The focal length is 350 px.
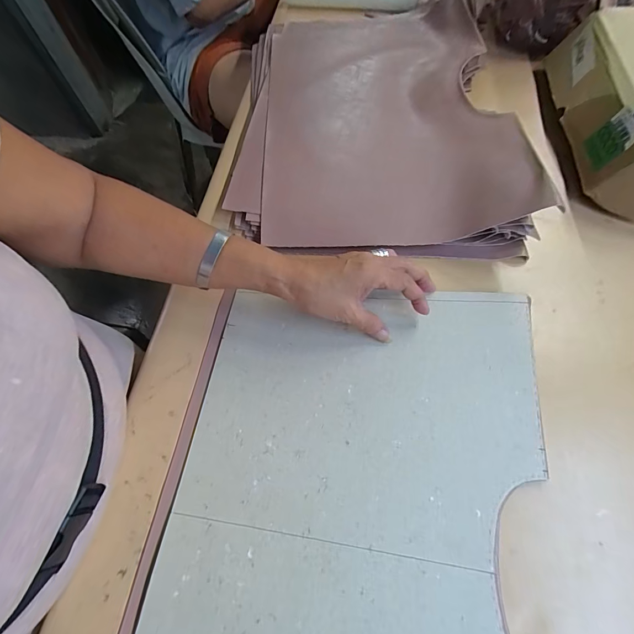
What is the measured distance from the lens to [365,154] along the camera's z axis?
0.419 metres

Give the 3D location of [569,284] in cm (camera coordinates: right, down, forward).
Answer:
(24.9, -3.2, 34.5)

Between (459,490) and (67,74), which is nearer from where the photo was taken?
(459,490)

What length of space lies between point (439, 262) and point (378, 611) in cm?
29.7

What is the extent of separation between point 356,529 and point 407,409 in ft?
0.325

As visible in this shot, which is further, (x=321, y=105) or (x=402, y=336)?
(x=321, y=105)

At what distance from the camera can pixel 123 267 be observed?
0.299 m

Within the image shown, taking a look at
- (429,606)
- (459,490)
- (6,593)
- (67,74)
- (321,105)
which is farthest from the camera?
(67,74)

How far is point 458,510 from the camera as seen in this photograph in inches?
10.25

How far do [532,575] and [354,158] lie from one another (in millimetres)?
423

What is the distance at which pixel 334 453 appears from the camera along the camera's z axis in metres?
0.285

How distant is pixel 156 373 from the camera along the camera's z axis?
0.325 m

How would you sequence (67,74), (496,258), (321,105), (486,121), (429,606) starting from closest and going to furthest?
1. (429,606)
2. (496,258)
3. (486,121)
4. (321,105)
5. (67,74)

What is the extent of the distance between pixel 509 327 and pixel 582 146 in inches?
9.56

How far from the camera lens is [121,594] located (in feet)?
0.828

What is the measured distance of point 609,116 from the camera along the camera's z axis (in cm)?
36.6

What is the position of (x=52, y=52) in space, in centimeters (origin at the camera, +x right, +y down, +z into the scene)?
(-100.7, -100.8, 132.9)

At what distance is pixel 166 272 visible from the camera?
297 millimetres

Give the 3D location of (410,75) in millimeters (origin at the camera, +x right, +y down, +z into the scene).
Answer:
(132, -341, 493)

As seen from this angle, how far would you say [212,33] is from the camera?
81.3 cm

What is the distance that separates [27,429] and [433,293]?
0.317 m

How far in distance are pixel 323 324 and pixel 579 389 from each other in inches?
8.92

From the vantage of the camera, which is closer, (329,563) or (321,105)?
(329,563)
